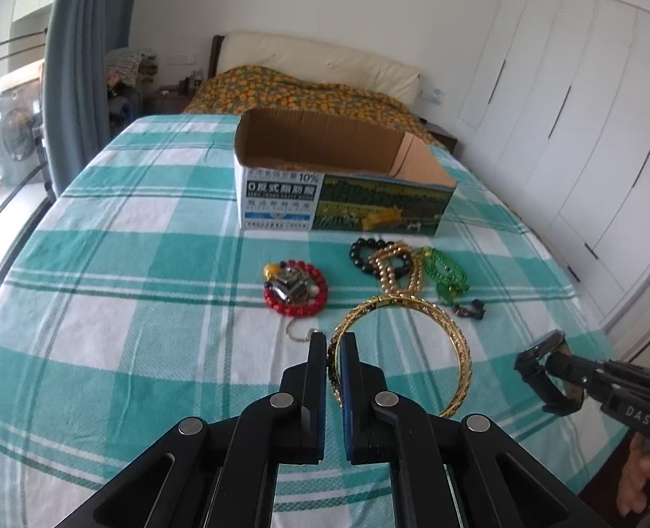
Estimate how far from the lens pixel (101, 210) is. Use meters. A rough figure will do. Answer in a sentence.
The camera is separated from pixel (101, 210) by 0.30 m.
ok so pixel (208, 450) and pixel (306, 23), which one is further away from the camera in this shot
Answer in a sentence.
Of pixel (208, 450) and pixel (306, 23), the more distant from the viewpoint is pixel (306, 23).
Quick one: depth of pixel (303, 191) (meters)? A rough figure will do. Answer in a sentence.
Pixel (303, 191) lies at roughly 0.32 m from the camera.
What depth does the camera see pixel (330, 411) at (meters)? A rough figure will do. Answer in a sentence.
Looking through the camera, pixel (330, 411) is about 0.20 m away.
